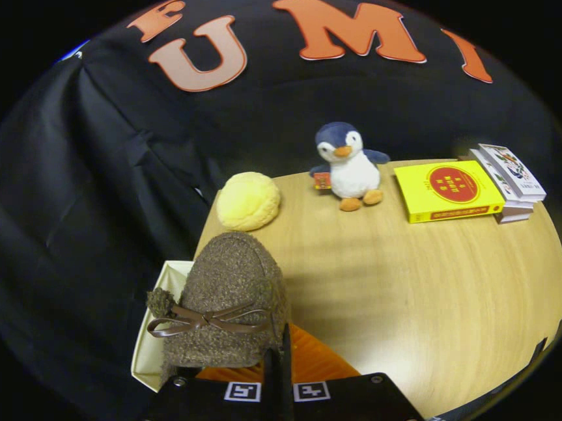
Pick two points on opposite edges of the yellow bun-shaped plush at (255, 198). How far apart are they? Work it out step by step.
Actual size ≈ 16.5 cm
Edges: (216, 213), (279, 190)
Apparent size = √((279 − 216)² + (213 − 190)²) = 67 px
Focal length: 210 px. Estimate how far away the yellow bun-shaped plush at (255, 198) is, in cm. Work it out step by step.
Distance from the camera = focal length × actual size / apparent size = 210 × 16.5 / 67 = 51.7 cm
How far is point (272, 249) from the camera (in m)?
0.49
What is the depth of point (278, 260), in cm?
47.0
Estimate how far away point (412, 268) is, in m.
0.36
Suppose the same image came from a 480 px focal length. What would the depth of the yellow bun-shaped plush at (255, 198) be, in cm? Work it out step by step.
Distance from the camera = focal length × actual size / apparent size = 480 × 16.5 / 67 = 118.2 cm
